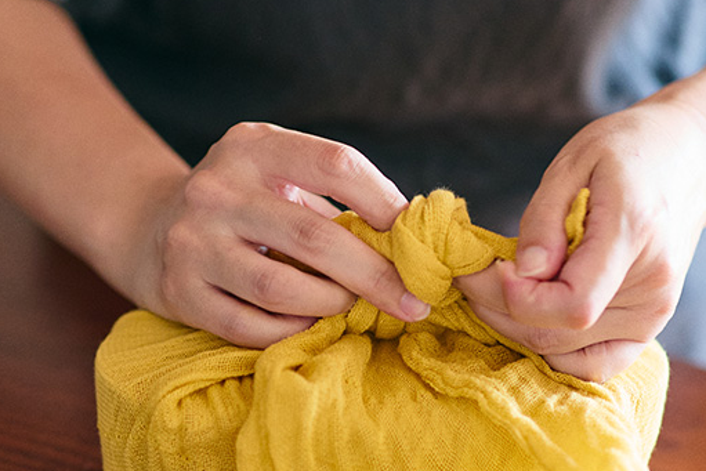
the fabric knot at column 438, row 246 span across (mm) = 41
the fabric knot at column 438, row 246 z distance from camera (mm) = 485
